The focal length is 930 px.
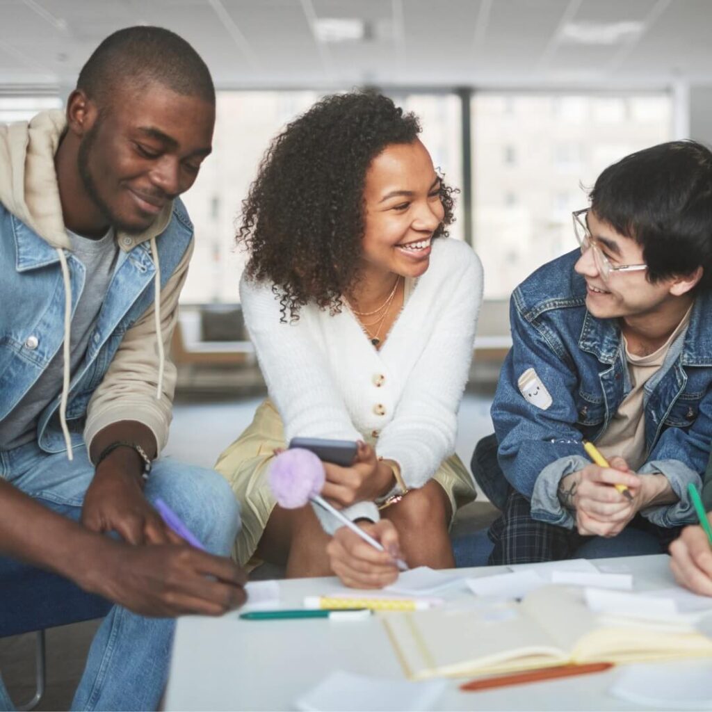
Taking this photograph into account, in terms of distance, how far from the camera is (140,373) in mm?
1896

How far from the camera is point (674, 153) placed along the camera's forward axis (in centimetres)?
178

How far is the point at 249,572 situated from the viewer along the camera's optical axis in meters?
2.04

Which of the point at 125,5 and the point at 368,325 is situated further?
the point at 125,5

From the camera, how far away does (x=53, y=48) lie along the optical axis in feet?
26.0

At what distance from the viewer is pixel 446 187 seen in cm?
227

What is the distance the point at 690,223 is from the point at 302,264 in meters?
0.78

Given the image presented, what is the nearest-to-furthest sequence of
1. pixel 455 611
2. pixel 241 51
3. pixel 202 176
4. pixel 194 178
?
pixel 455 611 < pixel 194 178 < pixel 241 51 < pixel 202 176

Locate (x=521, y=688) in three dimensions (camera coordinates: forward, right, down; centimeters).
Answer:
(87, 16, 31)

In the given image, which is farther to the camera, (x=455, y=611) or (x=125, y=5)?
(x=125, y=5)

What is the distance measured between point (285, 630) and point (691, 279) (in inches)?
45.0

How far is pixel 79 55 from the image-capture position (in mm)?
8172

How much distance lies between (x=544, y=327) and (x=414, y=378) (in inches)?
11.5

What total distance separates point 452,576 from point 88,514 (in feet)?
1.91

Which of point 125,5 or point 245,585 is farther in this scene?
point 125,5

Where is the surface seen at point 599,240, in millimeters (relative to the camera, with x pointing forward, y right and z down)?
(1798, 470, -223)

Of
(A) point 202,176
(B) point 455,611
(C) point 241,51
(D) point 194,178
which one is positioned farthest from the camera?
(A) point 202,176

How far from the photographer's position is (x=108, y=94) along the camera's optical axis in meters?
1.65

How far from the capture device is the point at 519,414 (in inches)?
76.5

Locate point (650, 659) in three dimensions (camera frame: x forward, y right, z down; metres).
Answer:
(0.93, 0.29, 0.30)

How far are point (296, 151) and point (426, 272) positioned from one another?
39cm

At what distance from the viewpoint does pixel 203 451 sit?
5523 millimetres

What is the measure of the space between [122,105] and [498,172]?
30.2ft
